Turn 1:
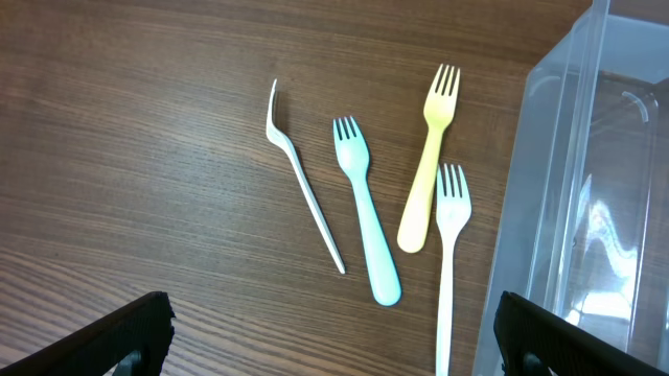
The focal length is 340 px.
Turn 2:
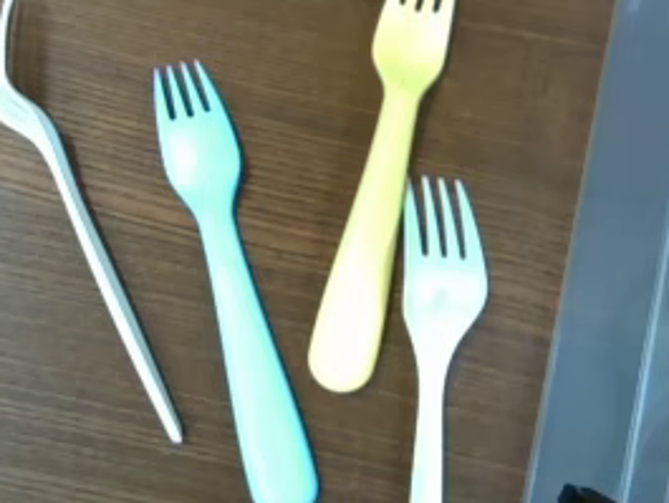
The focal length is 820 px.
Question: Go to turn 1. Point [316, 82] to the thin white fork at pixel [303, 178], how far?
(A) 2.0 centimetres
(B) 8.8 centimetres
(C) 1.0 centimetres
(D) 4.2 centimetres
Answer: B

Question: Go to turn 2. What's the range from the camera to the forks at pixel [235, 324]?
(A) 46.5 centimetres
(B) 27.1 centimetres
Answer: B

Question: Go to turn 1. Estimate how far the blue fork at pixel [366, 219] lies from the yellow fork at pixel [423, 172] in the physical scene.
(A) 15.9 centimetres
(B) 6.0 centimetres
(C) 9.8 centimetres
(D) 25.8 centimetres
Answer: B

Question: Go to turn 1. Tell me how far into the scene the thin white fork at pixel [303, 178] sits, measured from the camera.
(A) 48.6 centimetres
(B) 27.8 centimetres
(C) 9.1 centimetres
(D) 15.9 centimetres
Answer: B

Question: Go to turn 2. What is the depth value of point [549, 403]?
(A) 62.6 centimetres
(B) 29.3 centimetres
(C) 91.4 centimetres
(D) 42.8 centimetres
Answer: B

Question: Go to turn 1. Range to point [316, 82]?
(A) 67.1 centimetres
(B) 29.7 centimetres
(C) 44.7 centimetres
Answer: B

